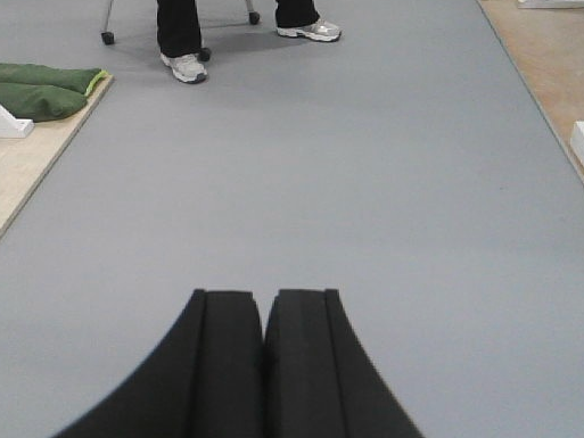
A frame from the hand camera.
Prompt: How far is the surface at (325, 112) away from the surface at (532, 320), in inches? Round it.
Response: approx 39 inches

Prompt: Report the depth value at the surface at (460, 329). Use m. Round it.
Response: It's roughly 1.19 meters from the lens.

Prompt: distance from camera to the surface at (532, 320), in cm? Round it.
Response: Maybe 120 centimeters.

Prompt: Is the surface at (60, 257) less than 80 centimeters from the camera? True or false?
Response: False.

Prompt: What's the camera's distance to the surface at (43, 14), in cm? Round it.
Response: Roughly 274 centimeters.

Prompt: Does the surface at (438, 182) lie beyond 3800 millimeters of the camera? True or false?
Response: False.

